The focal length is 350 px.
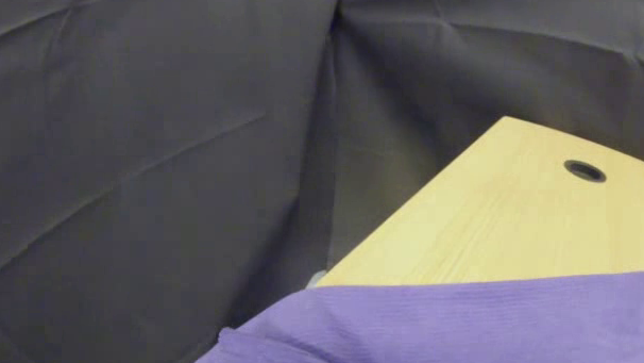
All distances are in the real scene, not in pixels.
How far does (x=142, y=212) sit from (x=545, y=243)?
0.578m

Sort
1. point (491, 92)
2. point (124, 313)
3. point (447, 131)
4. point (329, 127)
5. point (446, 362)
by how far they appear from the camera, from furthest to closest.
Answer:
point (329, 127), point (447, 131), point (491, 92), point (124, 313), point (446, 362)

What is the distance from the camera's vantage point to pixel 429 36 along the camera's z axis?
63.0 centimetres

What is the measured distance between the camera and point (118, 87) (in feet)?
1.515

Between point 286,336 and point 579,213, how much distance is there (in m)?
0.300

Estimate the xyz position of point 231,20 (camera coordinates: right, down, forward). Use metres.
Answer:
(-0.178, -0.368, 0.585)

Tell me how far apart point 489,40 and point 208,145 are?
0.565 meters

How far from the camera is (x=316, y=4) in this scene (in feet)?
2.378

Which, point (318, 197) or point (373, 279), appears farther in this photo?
point (318, 197)

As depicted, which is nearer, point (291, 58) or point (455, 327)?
point (455, 327)

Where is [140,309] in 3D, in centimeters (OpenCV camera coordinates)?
(-34.9, 24.8, 53.3)

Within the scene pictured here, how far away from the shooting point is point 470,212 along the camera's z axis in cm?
28.6

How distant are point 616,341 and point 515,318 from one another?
7.8 cm

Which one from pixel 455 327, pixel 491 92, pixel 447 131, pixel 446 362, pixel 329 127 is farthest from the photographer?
pixel 329 127

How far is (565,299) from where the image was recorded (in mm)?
169

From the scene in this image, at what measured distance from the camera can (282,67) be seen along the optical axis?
711 millimetres

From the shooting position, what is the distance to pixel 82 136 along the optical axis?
0.429 meters

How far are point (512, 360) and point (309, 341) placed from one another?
115 mm

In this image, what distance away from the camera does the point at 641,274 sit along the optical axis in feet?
0.566

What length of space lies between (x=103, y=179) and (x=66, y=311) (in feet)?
0.838

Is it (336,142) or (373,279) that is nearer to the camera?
(373,279)

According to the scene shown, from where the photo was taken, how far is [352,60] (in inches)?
31.37

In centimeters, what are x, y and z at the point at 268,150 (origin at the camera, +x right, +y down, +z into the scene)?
(-11.7, -7.9, 73.8)
